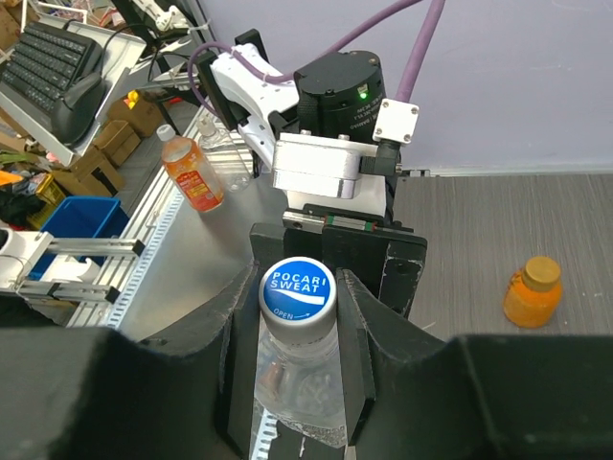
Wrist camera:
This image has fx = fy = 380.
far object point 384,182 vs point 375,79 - point 375,79
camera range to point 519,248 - 0.61 meters
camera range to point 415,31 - 0.60 meters
